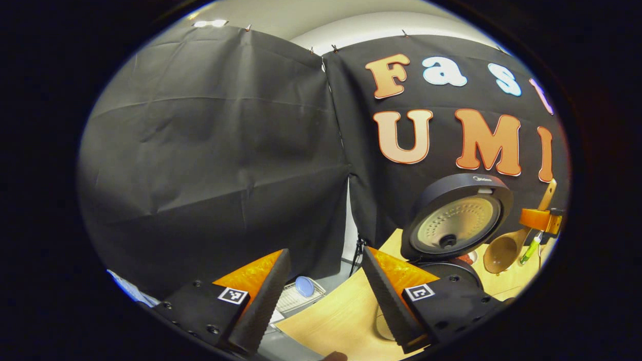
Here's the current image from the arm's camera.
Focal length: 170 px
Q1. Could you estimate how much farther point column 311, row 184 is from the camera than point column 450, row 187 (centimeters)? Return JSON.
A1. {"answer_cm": 62.5}

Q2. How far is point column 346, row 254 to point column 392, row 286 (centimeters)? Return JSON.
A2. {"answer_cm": 145.0}

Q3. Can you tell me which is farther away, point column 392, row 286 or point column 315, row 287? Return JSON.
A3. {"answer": "point column 315, row 287"}

